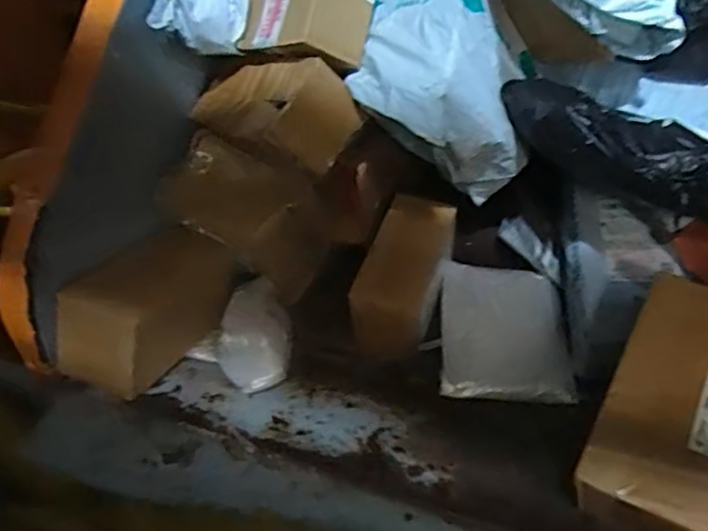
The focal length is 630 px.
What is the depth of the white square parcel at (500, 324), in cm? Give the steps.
Endpoints: (508, 269), (508, 401)
Physical size ~ 14.8 cm
Size in the image = 401 - 269 = 132 px
Depth = focal length * physical size / size in the image = 630 * 14.8 / 132 = 70.6 cm
